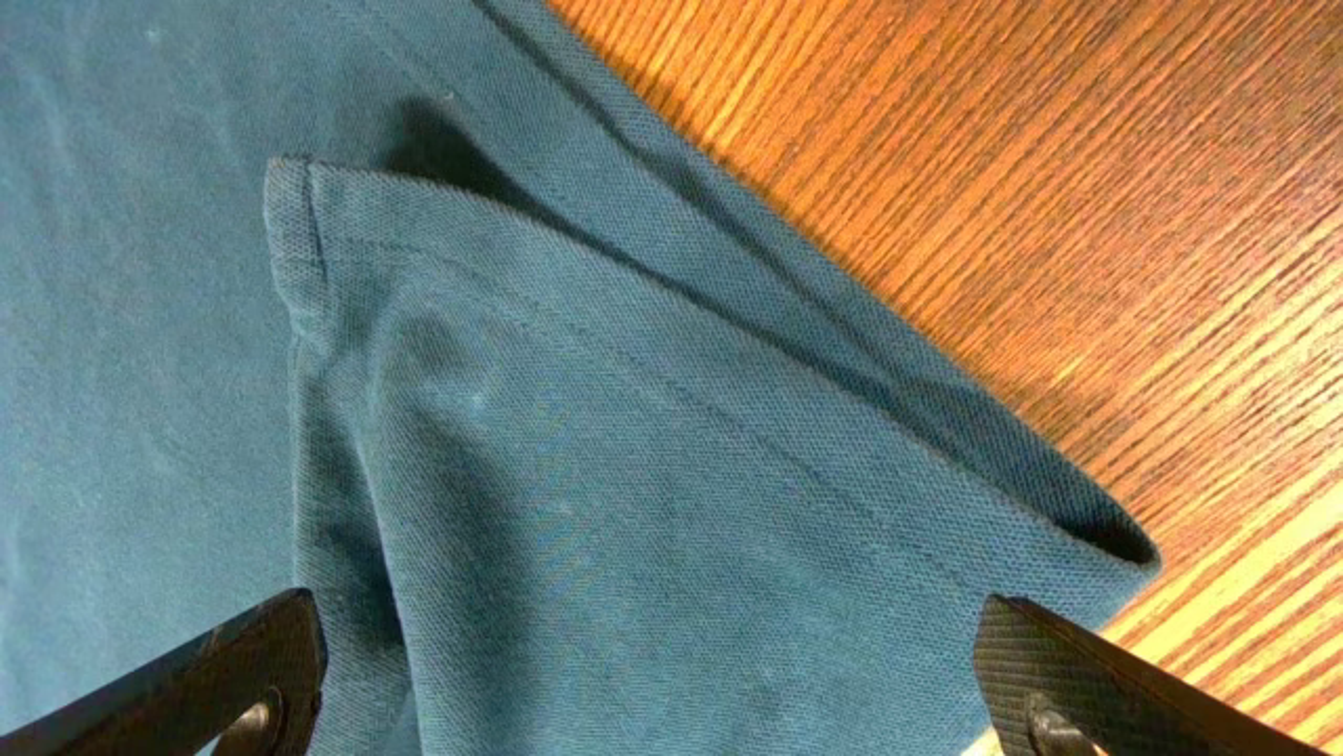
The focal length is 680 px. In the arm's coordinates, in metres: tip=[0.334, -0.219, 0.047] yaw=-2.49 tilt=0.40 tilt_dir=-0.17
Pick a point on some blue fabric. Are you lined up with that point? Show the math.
Blue fabric: at (655, 505)
Where the gripper would land: (735, 506)
Offset right in the picture ≈ -0.018 m
Offset up in the picture ≈ -0.001 m
Picture right, in the arm's axes = (cos(yaw), sin(yaw)) = (cos(-2.49), sin(-2.49)) = (-0.795, -0.606)
Picture up, in the arm's axes = (-sin(yaw), cos(yaw)) = (0.606, -0.795)
Move = offset right * picture right + offset up * picture up = -0.018 * (-0.795, -0.606) + (-0.001) * (0.606, -0.795) = (0.014, 0.012) m
Target = tip + move = (0.334, -0.219) + (0.014, 0.012) = (0.348, -0.207) m
Distance to move = sqrt(0.014^2 + 0.012^2) = 0.018 m
Lined up (within 0.02 m)? 0.018 < 0.02, so yes
